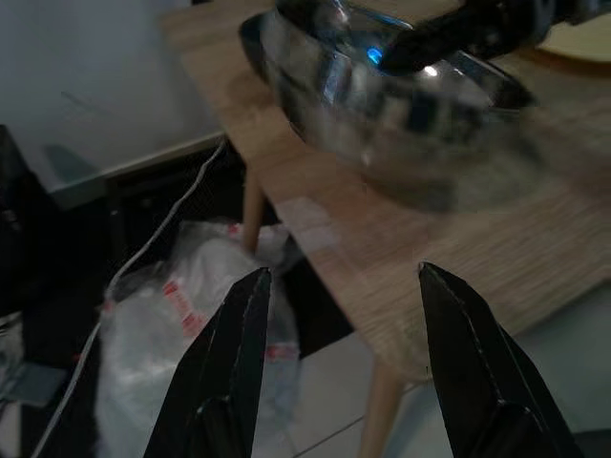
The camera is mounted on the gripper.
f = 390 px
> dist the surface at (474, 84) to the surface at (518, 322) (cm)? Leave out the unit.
18.2
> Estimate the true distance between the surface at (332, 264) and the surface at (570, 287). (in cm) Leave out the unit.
15.5
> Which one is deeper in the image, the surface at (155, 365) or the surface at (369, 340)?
surface at (155, 365)
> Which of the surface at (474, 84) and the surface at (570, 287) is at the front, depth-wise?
surface at (570, 287)
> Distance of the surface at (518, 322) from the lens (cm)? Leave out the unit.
23.5
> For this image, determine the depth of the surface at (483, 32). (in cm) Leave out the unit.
25.4
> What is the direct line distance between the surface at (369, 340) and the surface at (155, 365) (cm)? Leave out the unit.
55.8
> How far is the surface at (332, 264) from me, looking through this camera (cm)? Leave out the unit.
26.8
